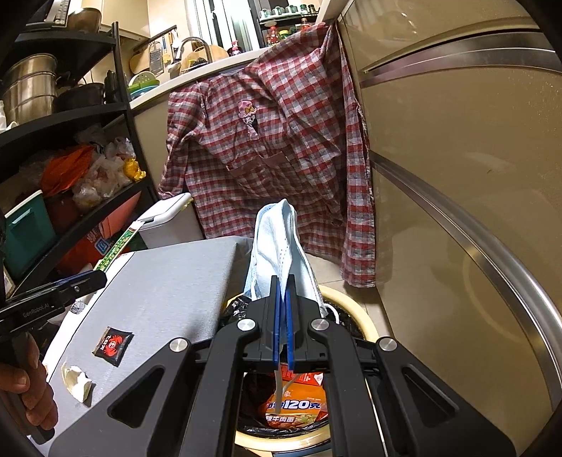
**Question:** Find the distance between the cream-rimmed trash bin located at column 362, row 315 and the camera.
A) 7.6 centimeters
B) 14.7 centimeters
C) 3.9 centimeters
D) 28.3 centimeters
**Answer:** D)

**Question:** Between the pale blue face mask located at column 278, row 242 and the point at column 373, row 204, which is nearer the lens?
A) the pale blue face mask located at column 278, row 242
B) the point at column 373, row 204
**Answer:** A)

**Question:** Is the camera closer to the black sachet located at column 112, row 345 than to the point at column 300, row 61?
A) Yes
B) No
**Answer:** A)

**Question:** Is it the point at column 317, row 206 or the orange noodle packet located at column 296, row 409 that's closer to the camera?
A) the orange noodle packet located at column 296, row 409
B) the point at column 317, row 206
**Answer:** A)

